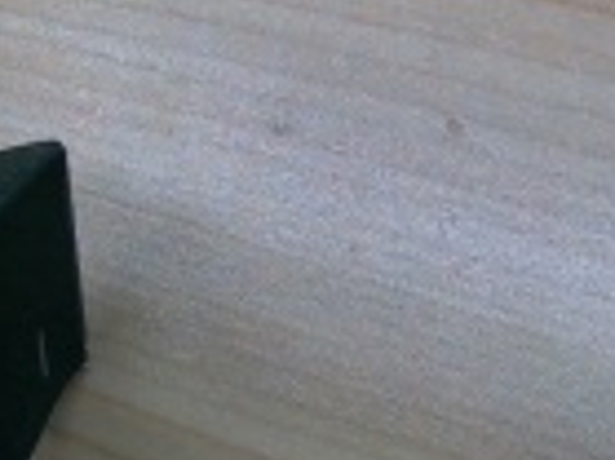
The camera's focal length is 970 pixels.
Is point 528,387 nearer to the camera than point 232,6, or the other way round?

Looks like point 528,387.

Point 599,121 — depth? Give it in inches.

Roughly 4.3 inches from the viewpoint.

Say whether point 95,103 is located less than 2 inches from the camera that shot this. Reply YES or NO.

NO

In three-dimensional space, how far apart are point 528,387 and point 599,121? Give it in inches.

Looks like 1.3 inches.

Using depth, how far is point 201,395 from point 550,183? Give it in inches.

About 1.8 inches apart.

How far into the scene is point 550,183, counting from the camera? Give it in inches.

It's roughly 4.3 inches from the lens.

